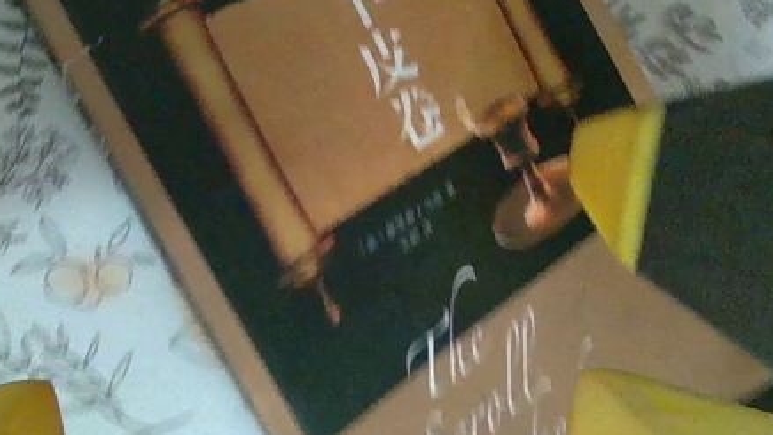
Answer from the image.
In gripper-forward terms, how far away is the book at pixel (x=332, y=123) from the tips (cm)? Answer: 8.8 cm
